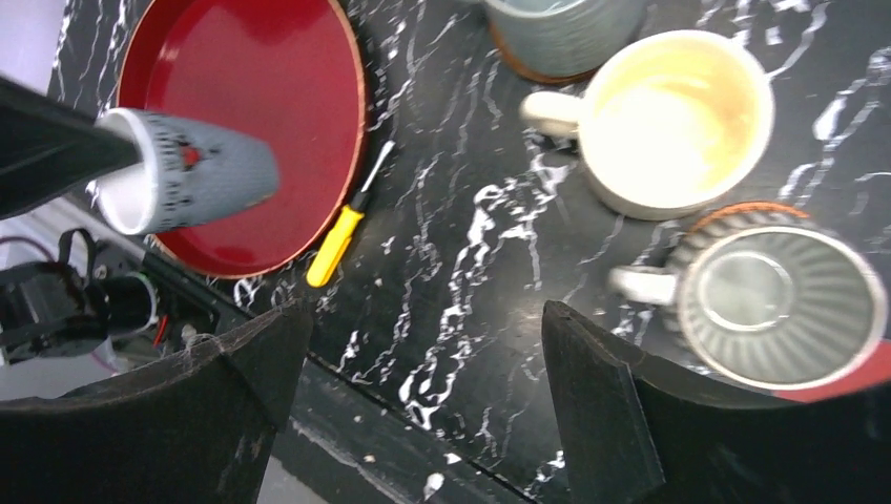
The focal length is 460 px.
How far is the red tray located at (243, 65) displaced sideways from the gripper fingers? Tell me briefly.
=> Roughly 186 millimetres to the left.
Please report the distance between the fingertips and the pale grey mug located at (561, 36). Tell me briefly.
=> About 205 millimetres.
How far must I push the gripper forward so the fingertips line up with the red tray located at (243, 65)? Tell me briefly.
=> Something like 347 millimetres.
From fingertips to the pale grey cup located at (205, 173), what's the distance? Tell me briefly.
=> Estimated at 180 millimetres.
